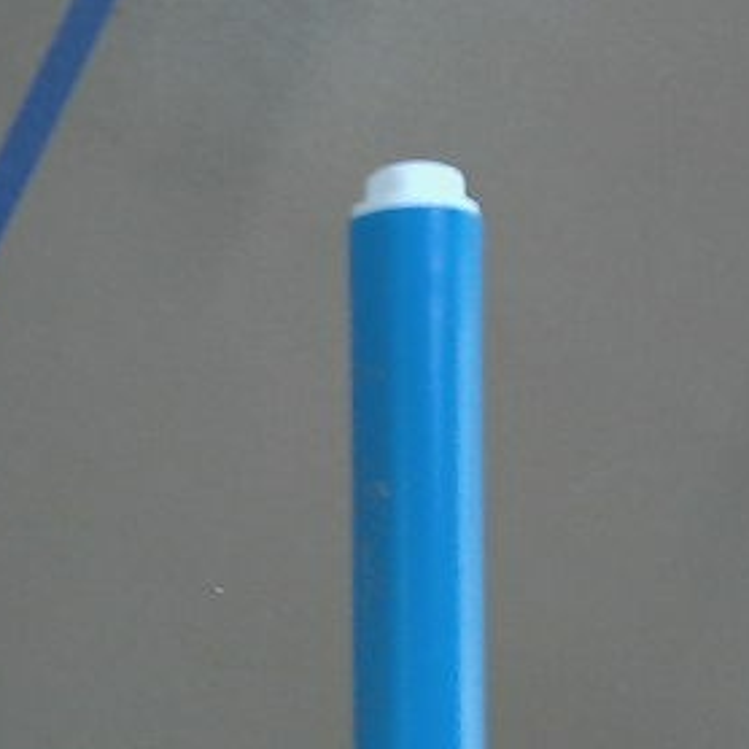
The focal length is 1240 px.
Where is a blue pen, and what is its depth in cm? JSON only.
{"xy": [413, 224], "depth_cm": 13.4}
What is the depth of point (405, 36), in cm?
34.9
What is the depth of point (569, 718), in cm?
38.7
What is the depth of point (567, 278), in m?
0.37
